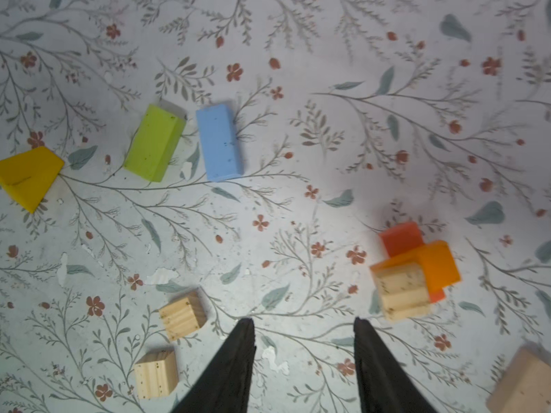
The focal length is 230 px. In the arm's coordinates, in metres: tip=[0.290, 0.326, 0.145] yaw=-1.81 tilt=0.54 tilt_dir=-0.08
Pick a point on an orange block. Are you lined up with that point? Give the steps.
Orange block: at (401, 238)
Going straight down, the gripper lands at: (314, 268)
Error right in the picture ~ 0.070 m
Error up in the picture ~ 0.027 m
Picture right, in the arm's axes = (cos(yaw), sin(yaw)) = (cos(-1.81), sin(-1.81)) = (-0.237, -0.972)
Picture up, in the arm's axes = (-sin(yaw), cos(yaw)) = (0.972, -0.237)
Move = error right * picture right + error up * picture up = 0.070 * (-0.237, -0.972) + 0.027 * (0.972, -0.237) = (0.010, -0.074) m
Target = tip + move = (0.290, 0.326) + (0.010, -0.074) = (0.300, 0.252) m
Length of the move = sqrt(0.010**2 + (-0.074)**2) = 0.075 m
Lined up (within 0.02 m)? 0.075 >= 0.02, so no
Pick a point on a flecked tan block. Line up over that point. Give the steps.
Flecked tan block: at (155, 369)
Going straight down, the gripper lands at: (314, 268)
Error right in the picture ~ -0.142 m
Error up in the picture ~ -0.083 m
Picture right, in the arm's axes = (cos(yaw), sin(yaw)) = (cos(-1.81), sin(-1.81)) = (-0.237, -0.972)
Picture up, in the arm's axes = (-sin(yaw), cos(yaw)) = (0.972, -0.237)
Move = error right * picture right + error up * picture up = -0.142 * (-0.237, -0.972) + (-0.083) * (0.972, -0.237) = (-0.047, 0.158) m
Target = tip + move = (0.290, 0.326) + (-0.047, 0.158) = (0.243, 0.484) m
Length of the move = sqrt((-0.047)**2 + 0.158**2) = 0.165 m
Already lined up (within 0.02 m)? 0.165 >= 0.02, so no
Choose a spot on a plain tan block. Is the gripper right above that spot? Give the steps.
Plain tan block: at (527, 390)
Going straight down, the gripper lands at: (314, 268)
Error right in the picture ~ 0.177 m
Error up in the picture ~ -0.093 m
Picture right, in the arm's axes = (cos(yaw), sin(yaw)) = (cos(-1.81), sin(-1.81)) = (-0.237, -0.972)
Picture up, in the arm's axes = (-sin(yaw), cos(yaw)) = (0.972, -0.237)
Move = error right * picture right + error up * picture up = 0.177 * (-0.237, -0.972) + (-0.093) * (0.972, -0.237) = (-0.132, -0.150) m
Target = tip + move = (0.290, 0.326) + (-0.132, -0.150) = (0.158, 0.176) m
Length of the move = sqrt((-0.132)**2 + (-0.150)**2) = 0.200 m
Lined up (within 0.02 m)? 0.200 >= 0.02, so no
